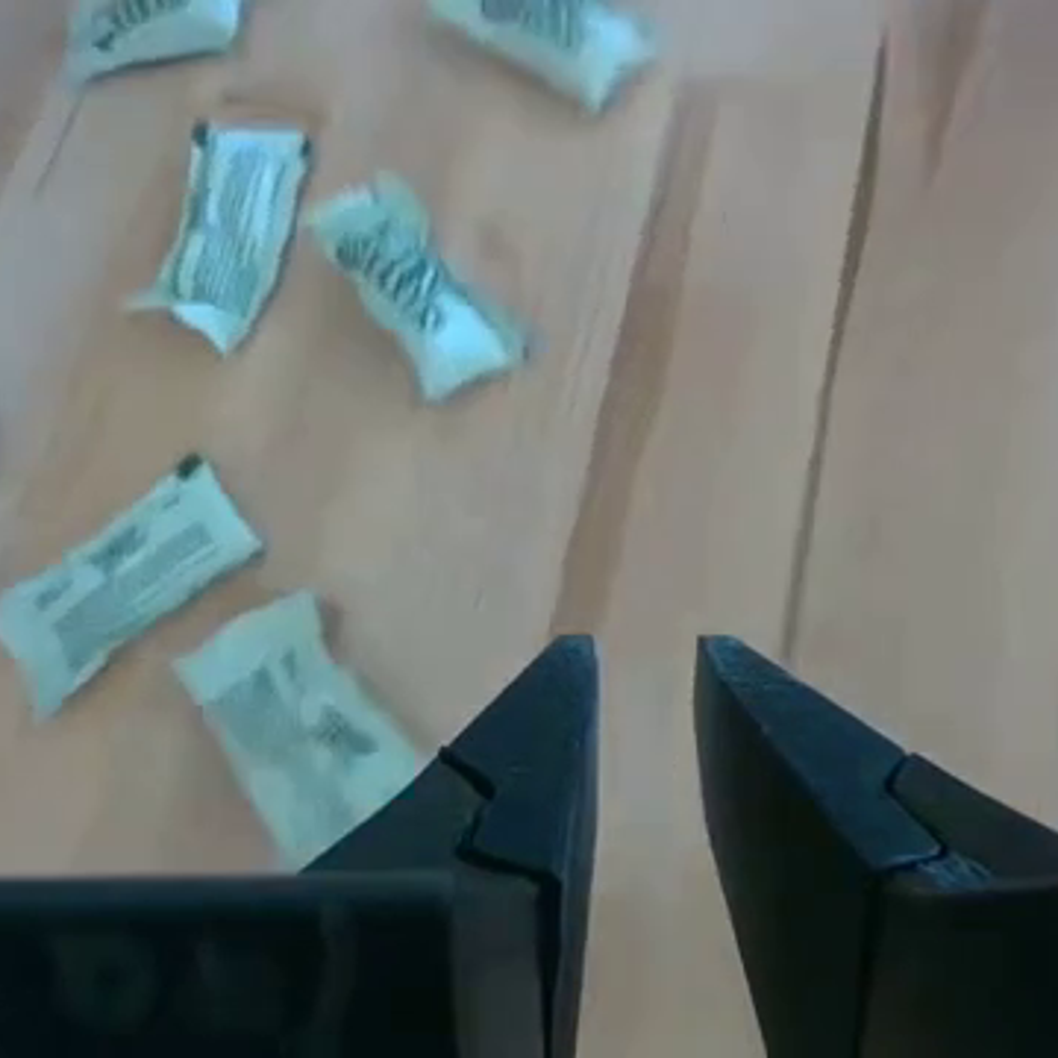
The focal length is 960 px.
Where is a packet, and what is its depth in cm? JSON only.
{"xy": [72, 615], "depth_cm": 20.5}
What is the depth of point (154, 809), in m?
0.192
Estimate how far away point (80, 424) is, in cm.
22.5
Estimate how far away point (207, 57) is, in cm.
25.2
